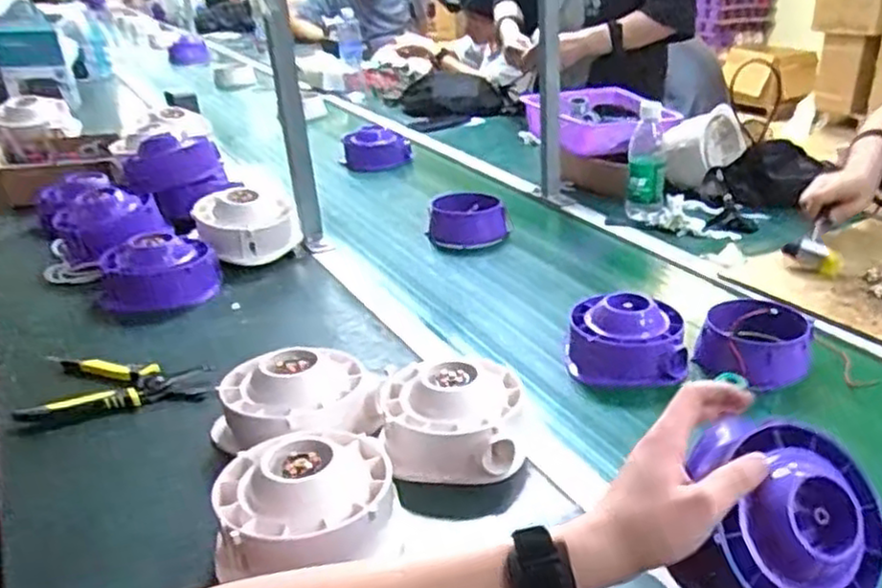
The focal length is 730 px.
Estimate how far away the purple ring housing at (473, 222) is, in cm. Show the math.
Edge pixels: (427, 224), (509, 224)
Physical size ≈ 13.1 cm
Size in the image = 509 - 427 = 82 px
Depth = focal length * physical size / size in the image = 730 * 13.1 / 82 = 116.6 cm
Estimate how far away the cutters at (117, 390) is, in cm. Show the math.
Edge pixels: (12, 411), (213, 386)
Physical size ≈ 20.5 cm
Size in the image = sqrt((213 - 12)^2 + (411 - 386)^2) = 203 px
Depth = focal length * physical size / size in the image = 730 * 20.5 / 203 = 73.7 cm
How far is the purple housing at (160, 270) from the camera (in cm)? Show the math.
Edge pixels: (99, 275), (221, 274)
Physical size ≈ 15.4 cm
Size in the image = sqrt((221 - 99)^2 + (275 - 274)^2) = 122 px
Depth = focal length * physical size / size in the image = 730 * 15.4 / 122 = 92.1 cm
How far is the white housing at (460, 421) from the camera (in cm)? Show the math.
Edge pixels: (378, 411), (523, 411)
Physical size ≈ 13.4 cm
Size in the image = 523 - 378 = 145 px
Depth = focal length * physical size / size in the image = 730 * 13.4 / 145 = 67.5 cm
